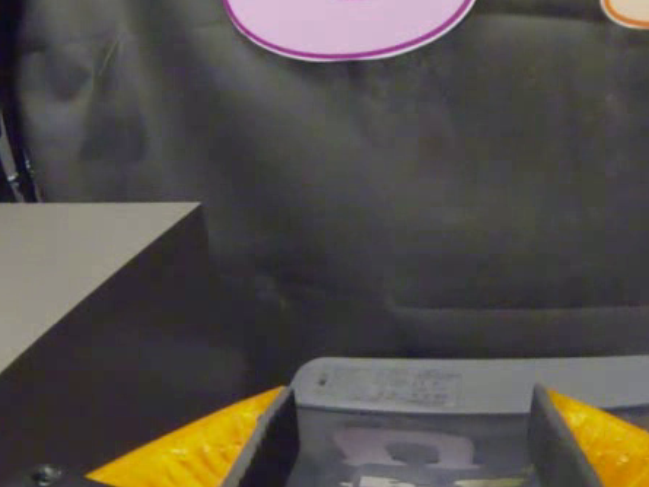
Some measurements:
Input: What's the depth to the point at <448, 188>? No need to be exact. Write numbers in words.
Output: Four hundred seventy-two millimetres.
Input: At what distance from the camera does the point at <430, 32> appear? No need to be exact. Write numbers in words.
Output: Three hundred eighty-three millimetres.
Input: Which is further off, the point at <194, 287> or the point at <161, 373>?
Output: The point at <194, 287>.
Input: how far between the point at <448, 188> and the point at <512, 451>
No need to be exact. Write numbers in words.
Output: Two hundred ninety-six millimetres.
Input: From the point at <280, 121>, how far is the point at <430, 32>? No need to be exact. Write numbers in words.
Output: One hundred eighty-eight millimetres.
